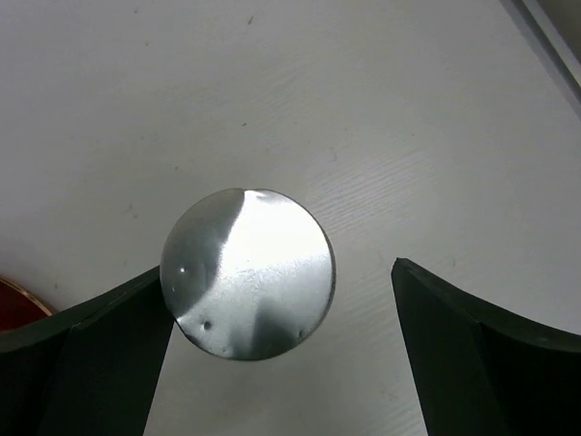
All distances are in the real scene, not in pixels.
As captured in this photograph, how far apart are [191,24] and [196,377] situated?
27.2 centimetres

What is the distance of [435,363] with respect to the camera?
0.337 ft

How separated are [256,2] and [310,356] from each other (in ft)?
0.918

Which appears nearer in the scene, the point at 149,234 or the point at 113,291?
the point at 113,291

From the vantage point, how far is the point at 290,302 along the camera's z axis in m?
0.118

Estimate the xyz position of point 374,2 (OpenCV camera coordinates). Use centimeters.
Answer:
(6.9, -17.6, 30.7)

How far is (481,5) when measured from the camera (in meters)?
0.303

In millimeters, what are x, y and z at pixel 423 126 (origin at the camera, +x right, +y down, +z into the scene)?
(101, -70, 286)

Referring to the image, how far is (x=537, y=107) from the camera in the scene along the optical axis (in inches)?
11.26

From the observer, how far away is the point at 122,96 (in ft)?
0.987

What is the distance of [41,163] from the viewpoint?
29.4 centimetres

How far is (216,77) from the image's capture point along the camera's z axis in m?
0.300

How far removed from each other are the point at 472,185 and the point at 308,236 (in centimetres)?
20.4

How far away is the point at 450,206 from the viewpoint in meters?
0.275

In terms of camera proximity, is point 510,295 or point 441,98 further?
point 441,98

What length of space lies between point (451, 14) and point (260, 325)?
1.000 feet

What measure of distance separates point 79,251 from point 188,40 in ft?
0.608

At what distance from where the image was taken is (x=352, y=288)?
26.8cm

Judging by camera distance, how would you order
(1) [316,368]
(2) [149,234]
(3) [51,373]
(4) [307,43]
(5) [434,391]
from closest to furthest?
(3) [51,373], (5) [434,391], (1) [316,368], (2) [149,234], (4) [307,43]

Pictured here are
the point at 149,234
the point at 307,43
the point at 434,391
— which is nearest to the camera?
the point at 434,391

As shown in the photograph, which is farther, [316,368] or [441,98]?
[441,98]

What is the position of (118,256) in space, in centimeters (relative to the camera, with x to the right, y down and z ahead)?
(-12.5, 2.8, 27.8)

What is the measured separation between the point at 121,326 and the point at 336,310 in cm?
18.5
